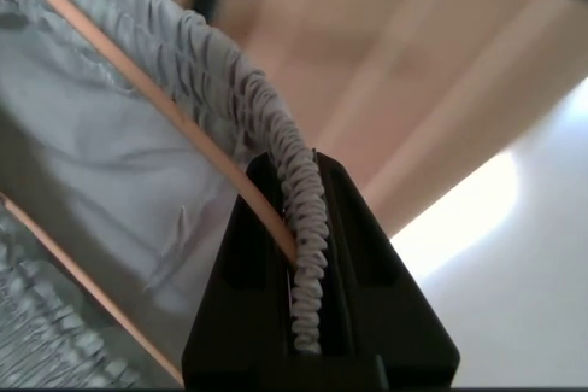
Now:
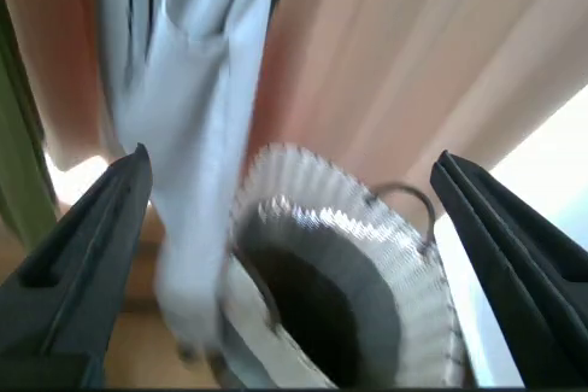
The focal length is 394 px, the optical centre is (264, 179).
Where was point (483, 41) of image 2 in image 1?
[389, 138]
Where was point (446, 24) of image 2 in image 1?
[354, 126]
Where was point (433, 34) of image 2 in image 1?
[342, 133]
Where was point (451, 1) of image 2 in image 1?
[358, 110]
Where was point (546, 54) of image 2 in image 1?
[443, 148]
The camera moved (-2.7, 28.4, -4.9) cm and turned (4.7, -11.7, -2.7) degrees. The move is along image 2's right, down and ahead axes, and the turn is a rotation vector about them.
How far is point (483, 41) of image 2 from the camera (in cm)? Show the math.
Same point in image 1: (389, 138)
Lens distortion: small
Without the rotation = (389, 138) rotated by (-4.7, 11.7, 2.7) degrees = (485, 177)
Parallax in y = 177 - 41 = 136 px
Pixels from centre = 177 - 179 = -2 px
Depth = (focal length * move down - pixels from centre * move ahead) / parallax = (394 * 28.4 - (-2) * (-4.9)) / 136 = (11189.6 - 9.8) / 136 = 11179.8 / 136 = 82.2 cm
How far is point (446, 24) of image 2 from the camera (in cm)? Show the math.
Same point in image 1: (354, 126)
Lens distortion: small
Without the rotation = (354, 126) rotated by (-4.7, 11.7, 2.7) degrees = (445, 163)
Parallax in y = 163 - 24 = 139 px
Pixels from centre = 163 - 179 = -16 px
Depth = (focal length * move down - pixels from centre * move ahead) / parallax = (394 * 28.4 - (-16) * (-4.9)) / 139 = (11189.6 - 78.4) / 139 = 11111.2 / 139 = 79.9 cm
